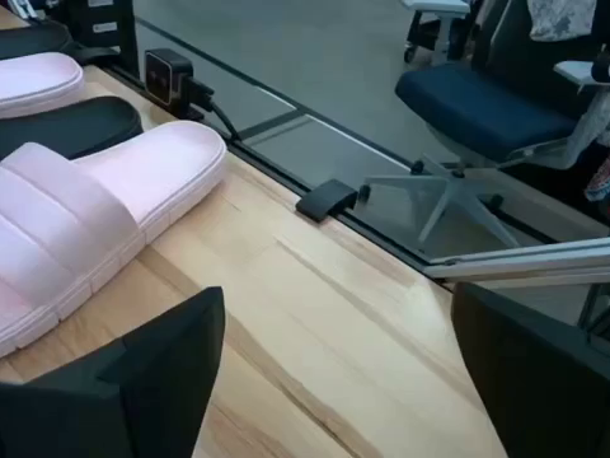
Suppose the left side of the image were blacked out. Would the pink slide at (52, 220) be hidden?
yes

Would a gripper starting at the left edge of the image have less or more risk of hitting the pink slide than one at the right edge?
more

